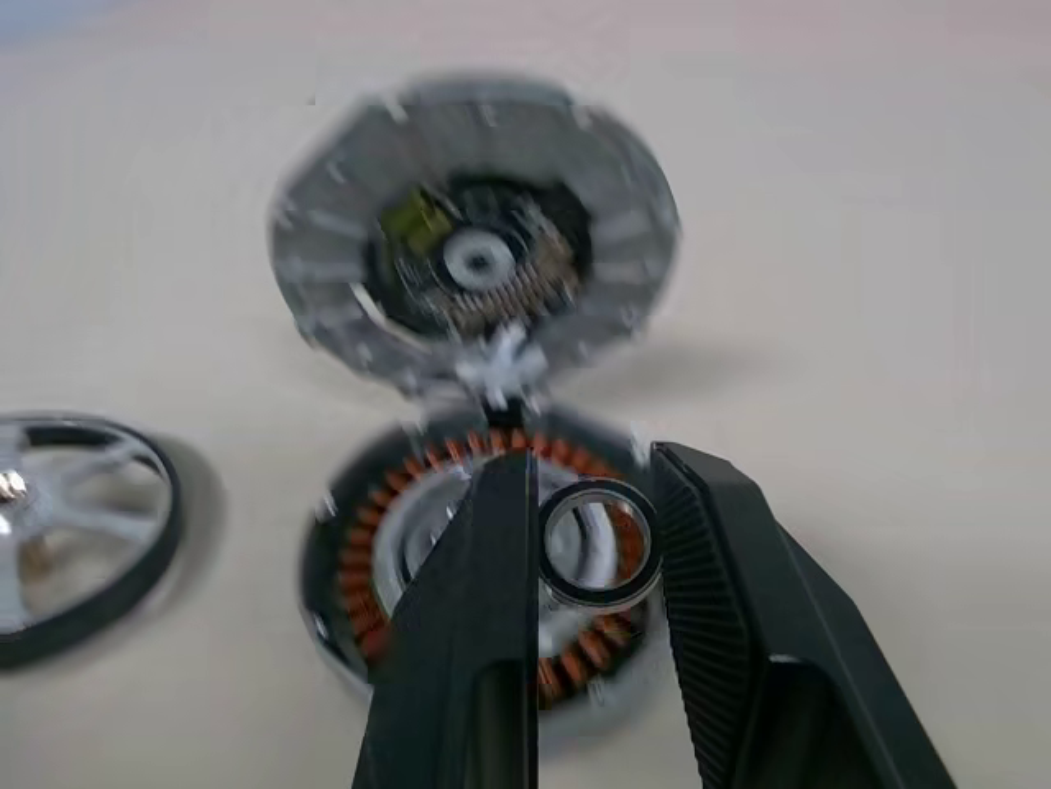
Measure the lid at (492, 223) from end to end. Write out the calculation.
Physical size ≈ 8.9 cm
Edge pixels: (299, 326), (643, 143)
Size in pixels = √((643 − 299)² + (326 − 143)²) = 390 px
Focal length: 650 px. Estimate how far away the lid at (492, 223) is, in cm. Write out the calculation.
Depth = focal length × physical size / size in pixels = 650 × 8.9 / 390 = 14.8 cm
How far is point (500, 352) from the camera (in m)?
0.18
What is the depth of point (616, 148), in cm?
13.1
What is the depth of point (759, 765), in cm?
6.5
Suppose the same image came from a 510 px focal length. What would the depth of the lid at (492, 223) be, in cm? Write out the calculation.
Depth = focal length × physical size / size in pixels = 510 × 8.9 / 390 = 11.6 cm
